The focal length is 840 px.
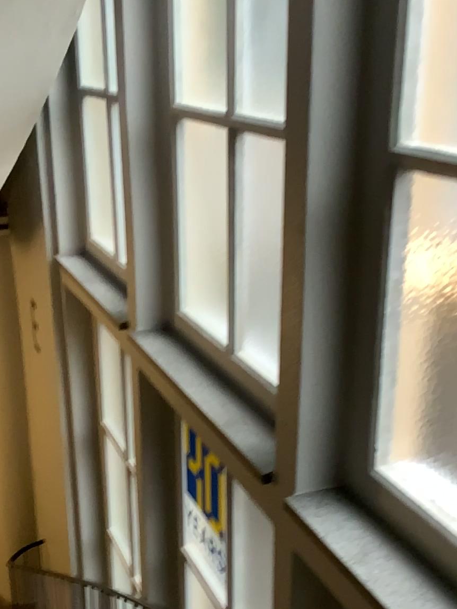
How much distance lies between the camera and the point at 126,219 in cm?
385

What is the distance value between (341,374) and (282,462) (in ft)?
1.07

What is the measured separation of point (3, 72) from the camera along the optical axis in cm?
317

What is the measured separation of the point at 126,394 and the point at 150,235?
2.88 ft

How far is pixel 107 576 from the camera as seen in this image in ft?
15.8

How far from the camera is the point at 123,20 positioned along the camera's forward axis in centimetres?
356

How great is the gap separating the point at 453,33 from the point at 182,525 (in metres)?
2.64

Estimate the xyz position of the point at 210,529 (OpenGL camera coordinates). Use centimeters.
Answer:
(-8, -98, -362)

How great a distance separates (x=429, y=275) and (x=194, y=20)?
1.90m

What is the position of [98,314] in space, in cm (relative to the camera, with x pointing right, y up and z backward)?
(-68, -6, -444)

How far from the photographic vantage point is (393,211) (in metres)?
2.11

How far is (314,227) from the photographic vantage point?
2.20m

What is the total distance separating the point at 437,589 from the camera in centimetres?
198

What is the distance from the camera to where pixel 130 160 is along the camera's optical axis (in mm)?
3734

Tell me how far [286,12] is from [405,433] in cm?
114

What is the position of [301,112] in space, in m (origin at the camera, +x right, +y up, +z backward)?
(0.18, 0.47, -2.13)

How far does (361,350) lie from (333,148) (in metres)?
0.54

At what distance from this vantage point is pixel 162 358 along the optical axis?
353 cm
